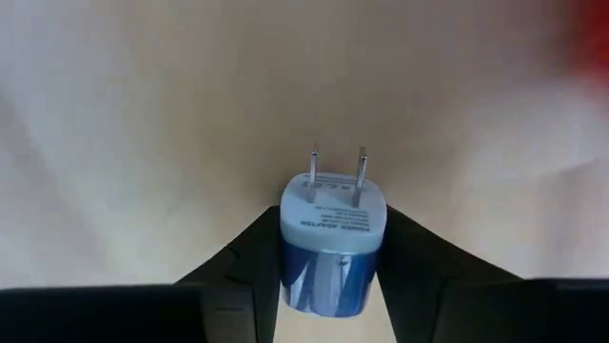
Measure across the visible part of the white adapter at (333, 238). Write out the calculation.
Physical size: about 4.1 cm
Opposite edges: (333, 173), (333, 316)
Size in pixels = 316 - 173 = 143 px
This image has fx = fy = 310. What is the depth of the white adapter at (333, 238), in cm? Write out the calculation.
Distance = focal length * physical size / size in pixels = 310 * 4.1 / 143 = 8.9 cm
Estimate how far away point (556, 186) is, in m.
0.109
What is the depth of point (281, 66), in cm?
9.2
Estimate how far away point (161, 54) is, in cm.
9.0
